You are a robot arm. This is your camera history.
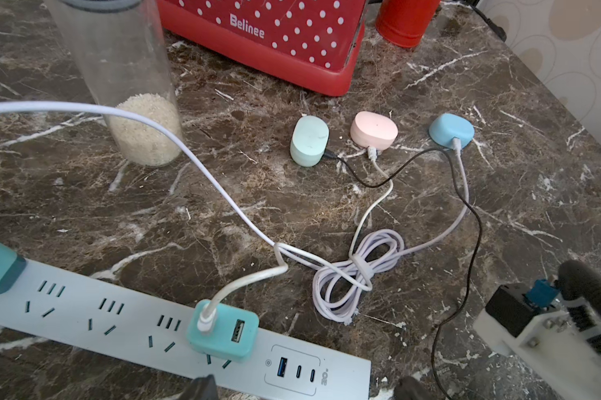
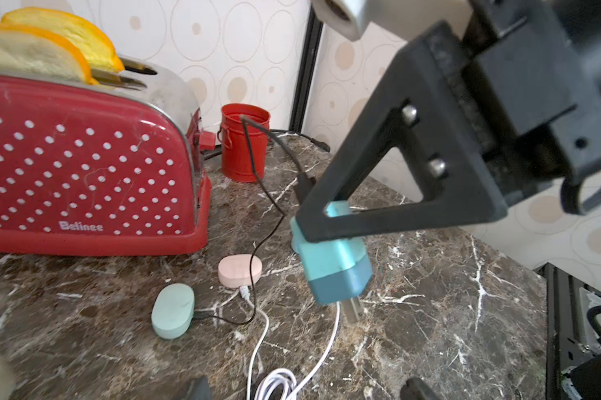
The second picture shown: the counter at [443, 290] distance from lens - 46.6 centimetres
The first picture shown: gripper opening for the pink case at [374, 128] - 4.2 centimetres
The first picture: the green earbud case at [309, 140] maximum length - 5.9 centimetres
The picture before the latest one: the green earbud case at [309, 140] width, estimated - 4.0 centimetres
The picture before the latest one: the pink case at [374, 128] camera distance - 34.4 centimetres
